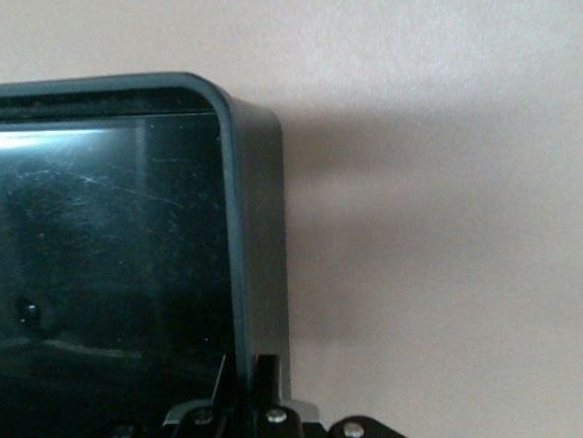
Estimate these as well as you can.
[INFO] estimated depth of pixel (469, 426): 252 mm
[INFO] range to pixel (574, 361): 233 mm
[INFO] depth of pixel (419, 413): 255 mm
[INFO] camera-to-pixel (321, 294) distance: 246 mm
